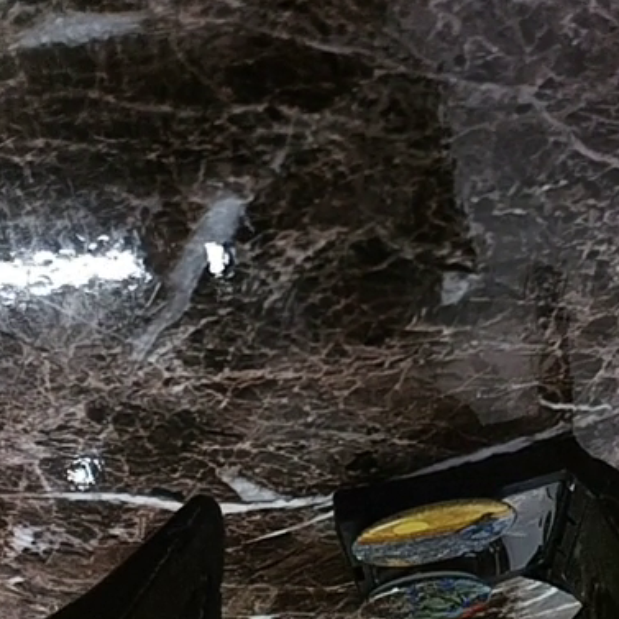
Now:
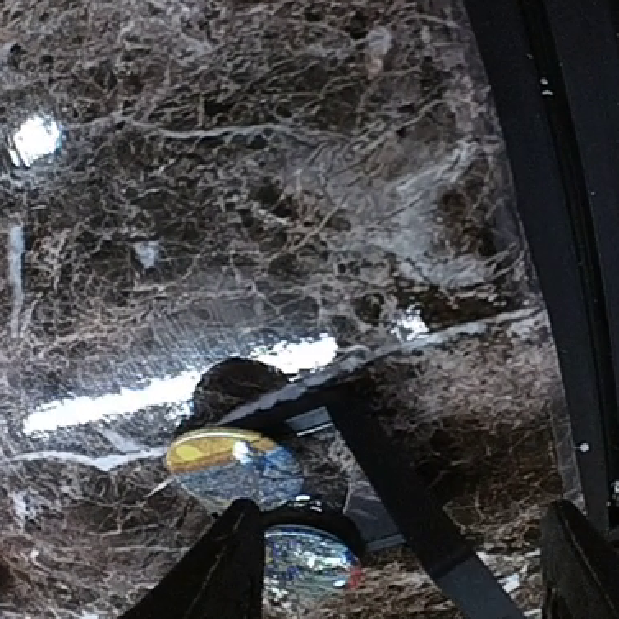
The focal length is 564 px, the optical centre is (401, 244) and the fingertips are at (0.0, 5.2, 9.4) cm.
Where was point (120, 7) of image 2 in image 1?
out of view
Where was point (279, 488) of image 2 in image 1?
[471, 545]
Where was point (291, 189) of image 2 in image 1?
out of view
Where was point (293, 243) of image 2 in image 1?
out of view
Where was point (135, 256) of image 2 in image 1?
[436, 288]
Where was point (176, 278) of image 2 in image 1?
[475, 322]
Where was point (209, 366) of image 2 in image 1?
[445, 420]
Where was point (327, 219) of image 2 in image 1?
out of view
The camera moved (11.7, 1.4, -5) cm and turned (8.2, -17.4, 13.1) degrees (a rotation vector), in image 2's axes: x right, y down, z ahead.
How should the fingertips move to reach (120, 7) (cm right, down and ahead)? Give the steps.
Same point in image 1: out of view, so can't triangulate
Estimated depth ≈ 12.2 cm
Right of the camera ≈ -7.1 cm
Down from the camera ≈ -6.0 cm
Offset = (right, down, depth) - fingertips = (-7.1, -6.0, 12.2) - (0.0, 5.2, 9.4) = (-7.1, -11.2, 2.8) cm
Would closing now pinch that exact spot? no
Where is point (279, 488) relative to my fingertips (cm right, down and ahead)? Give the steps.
Same point in image 1: (471, 545)
Lens distortion: large, but it mostly cancels out here
Corrected for the turn = (471, 545) rotated by (-8.2, 17.4, -13.1) degrees = (770, 651)
Shift in x = 770 - 279 = 491 px
Pixels from centre = 770 - 401 = 369 px
Depth = (focal length · move right - pixels from centre · move ahead) / shift = (564 · 11.7 - 369 · (-5)) / 491 = (6598.8 - (-1845)) / 491 = 8443.8 / 491 = 17.2 cm
Right of the camera ≈ -4.0 cm
Down from the camera ≈ 8.1 cm
Offset = (right, down, depth) - fingertips = (-4.0, 8.1, 17.2) - (0.0, 5.2, 9.4) = (-4.0, 2.9, 7.8) cm
Would closing now pinch that exact spot? no
